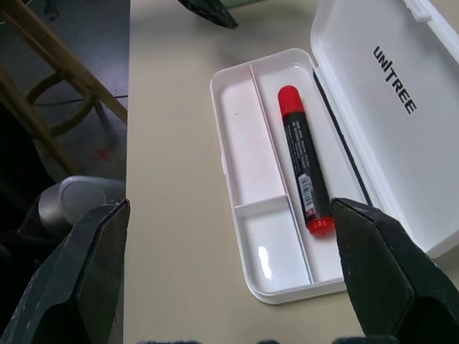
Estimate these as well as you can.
Edge to edge, how wide is the red-ended black marker located at (314,198)?
1.6 cm
What distance is the red-ended black marker located at (314,198) from the camera at?
22.1 cm
